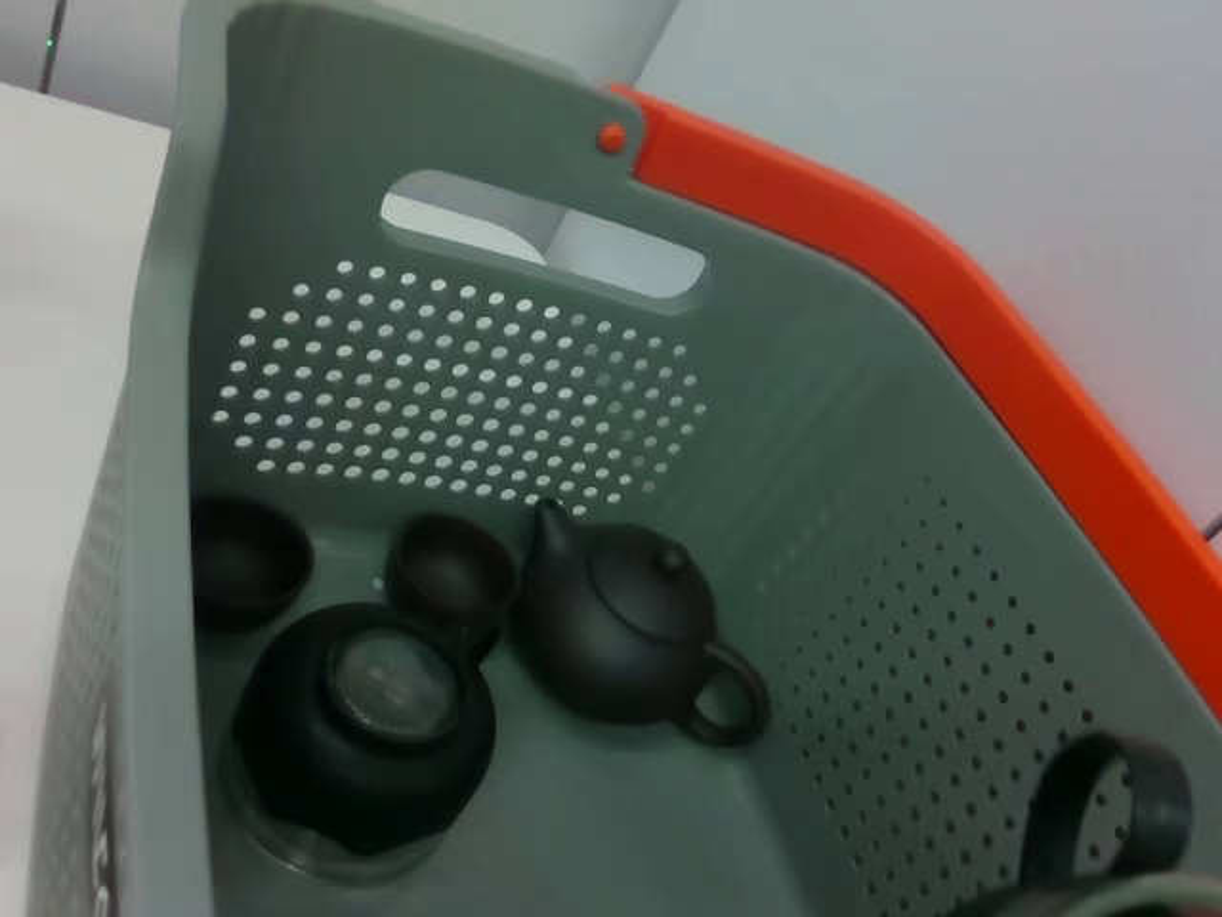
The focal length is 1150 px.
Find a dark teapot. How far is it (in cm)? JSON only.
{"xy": [617, 612], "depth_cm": 39.7}
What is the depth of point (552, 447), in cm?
41.5
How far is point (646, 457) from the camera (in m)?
0.430
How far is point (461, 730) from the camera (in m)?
0.342
